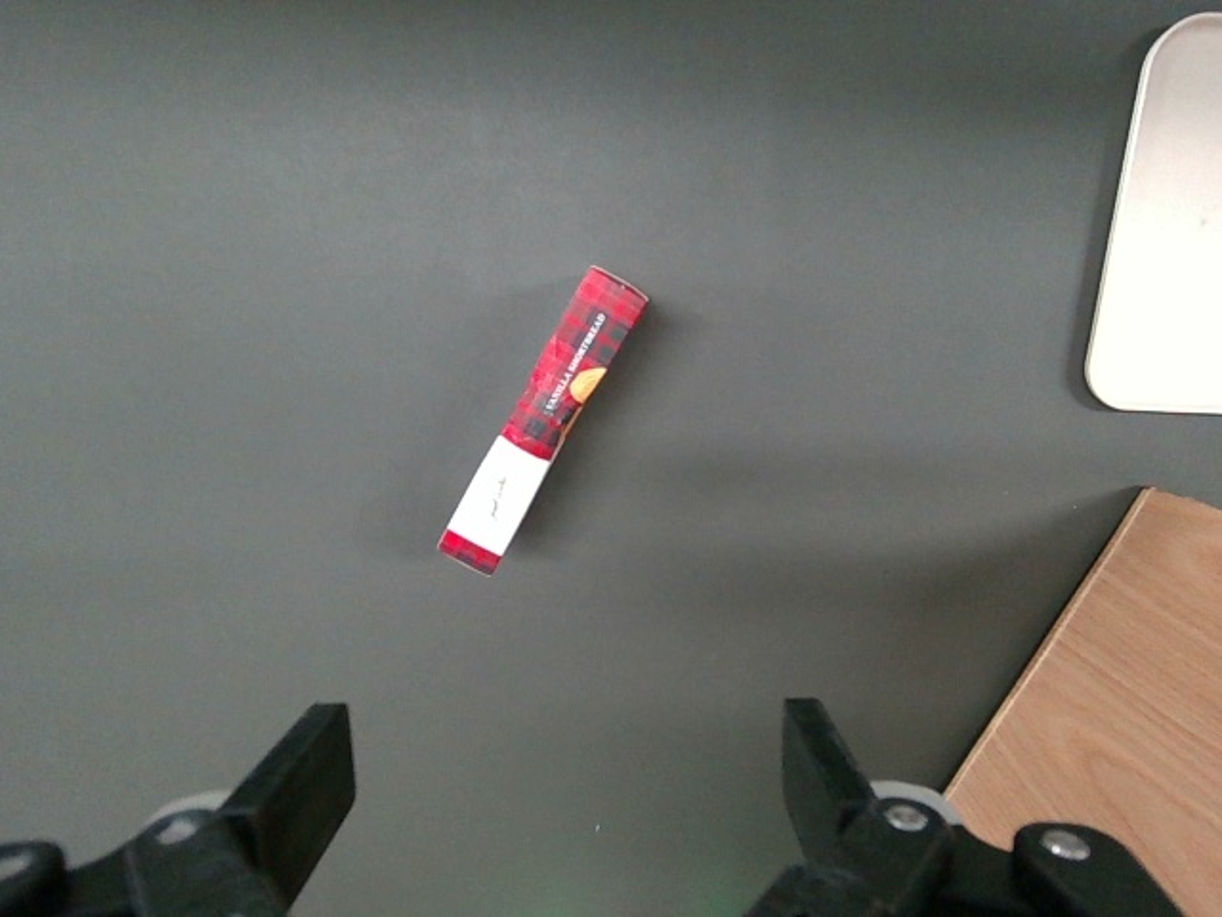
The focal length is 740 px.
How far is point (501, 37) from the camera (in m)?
0.50
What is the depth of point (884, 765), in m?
0.65
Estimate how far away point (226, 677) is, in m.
0.61
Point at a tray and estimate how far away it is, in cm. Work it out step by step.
Position in the image: (1163, 249)
Edges: (1152, 46), (1152, 411)
Apparent size = 411 - 46 = 365 px
Actual size ≈ 25.5 cm
Distance = focal length * actual size / apparent size = 740 * 25.5 / 365 = 51.7 cm
